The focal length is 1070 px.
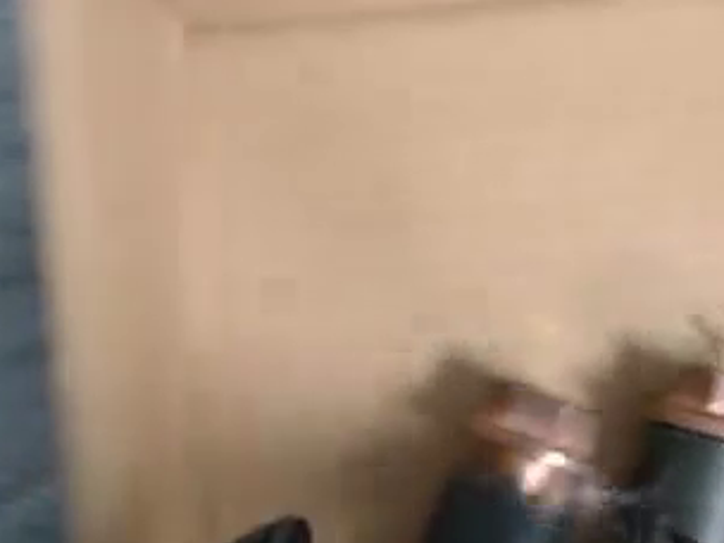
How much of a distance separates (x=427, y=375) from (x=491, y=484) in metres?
0.023

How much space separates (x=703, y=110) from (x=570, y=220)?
2.7cm

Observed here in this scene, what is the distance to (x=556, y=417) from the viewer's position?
144 mm

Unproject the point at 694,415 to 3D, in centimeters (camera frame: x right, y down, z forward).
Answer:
(4.4, 1.9, 14.1)

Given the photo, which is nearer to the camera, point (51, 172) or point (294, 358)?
point (51, 172)

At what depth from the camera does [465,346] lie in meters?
0.160

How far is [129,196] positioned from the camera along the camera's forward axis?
0.463 feet

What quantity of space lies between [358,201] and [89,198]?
49mm

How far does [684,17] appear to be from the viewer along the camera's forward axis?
16.8 cm

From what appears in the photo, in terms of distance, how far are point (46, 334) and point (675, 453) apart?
0.310 ft

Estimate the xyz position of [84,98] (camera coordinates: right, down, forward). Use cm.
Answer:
(-3.3, -2.0, 13.0)

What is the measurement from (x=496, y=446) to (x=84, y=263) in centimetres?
6.0

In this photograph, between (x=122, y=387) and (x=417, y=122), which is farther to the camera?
(x=417, y=122)

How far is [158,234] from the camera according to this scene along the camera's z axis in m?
0.153

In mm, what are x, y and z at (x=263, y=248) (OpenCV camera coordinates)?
(-15, -3, 164)

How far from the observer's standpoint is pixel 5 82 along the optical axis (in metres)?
0.173

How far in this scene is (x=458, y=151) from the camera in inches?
6.51

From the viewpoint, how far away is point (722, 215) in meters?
0.162

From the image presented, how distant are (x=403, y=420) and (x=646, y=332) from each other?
39 millimetres

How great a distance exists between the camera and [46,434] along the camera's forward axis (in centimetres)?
16.3

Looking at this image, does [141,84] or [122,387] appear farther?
[141,84]
